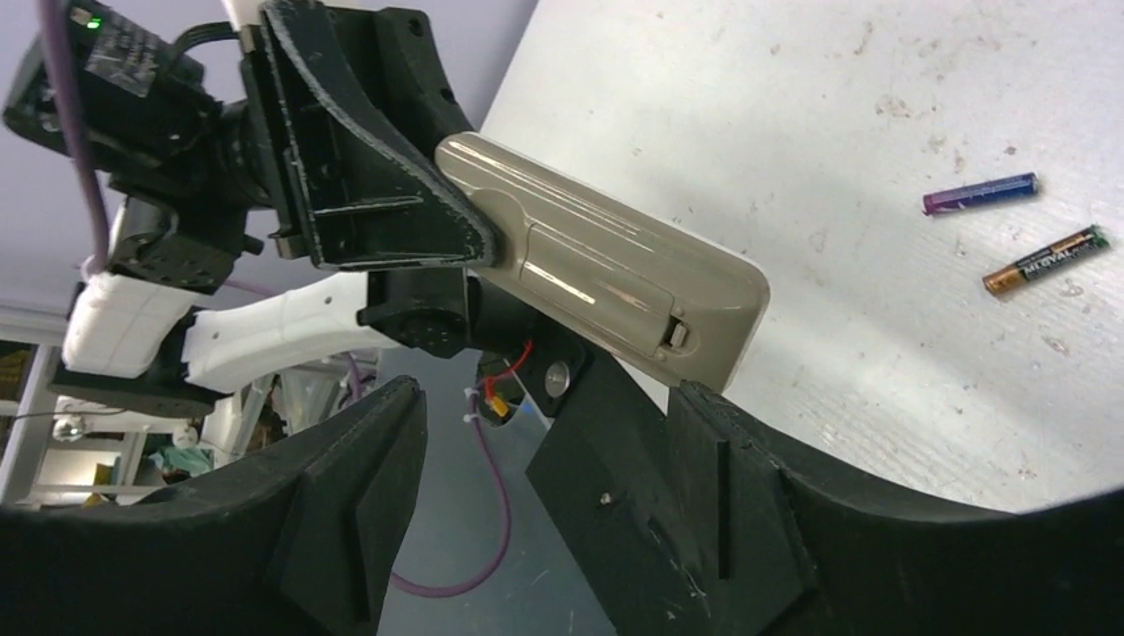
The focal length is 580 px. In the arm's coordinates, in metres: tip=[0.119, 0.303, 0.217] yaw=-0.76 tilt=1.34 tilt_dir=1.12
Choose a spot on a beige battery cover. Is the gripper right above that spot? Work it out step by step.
Beige battery cover: at (654, 292)
Spot straight below the gripper: (896, 441)
Error right in the image ~ 0.008 m, ignoring height (the point only appears left of the landing spot because of the viewpoint)
Error up in the image ~ 0.032 m
Image right, in the arm's axes = (cos(yaw), sin(yaw)) = (cos(-0.76), sin(-0.76)) = (0.725, -0.689)
Image up, in the arm's axes = (-sin(yaw), cos(yaw)) = (0.689, 0.725)
Move = error right * image right + error up * image up = 0.008 * (0.725, -0.689) + 0.032 * (0.689, 0.725) = (0.028, 0.018) m
New position = tip + move = (0.119, 0.303) + (0.028, 0.018) = (0.147, 0.321) m
Distance to move = sqrt(0.028**2 + 0.018**2) = 0.033 m
Lined up (within 0.02 m)? 0.033 >= 0.02, so no
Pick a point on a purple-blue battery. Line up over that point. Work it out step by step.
Purple-blue battery: at (1009, 188)
Spot straight below the gripper: (896, 441)
Error right in the image ~ 0.068 m
Error up in the image ~ 0.104 m
Image right, in the arm's axes = (cos(yaw), sin(yaw)) = (cos(-0.76), sin(-0.76)) = (0.725, -0.689)
Image up, in the arm's axes = (-sin(yaw), cos(yaw)) = (0.689, 0.725)
Move = error right * image right + error up * image up = 0.068 * (0.725, -0.689) + 0.104 * (0.689, 0.725) = (0.121, 0.029) m
New position = tip + move = (0.119, 0.303) + (0.121, 0.029) = (0.240, 0.332) m
Distance to move = sqrt(0.121**2 + 0.029**2) = 0.124 m
Lined up before moving (within 0.02 m)? 0.124 >= 0.02, so no
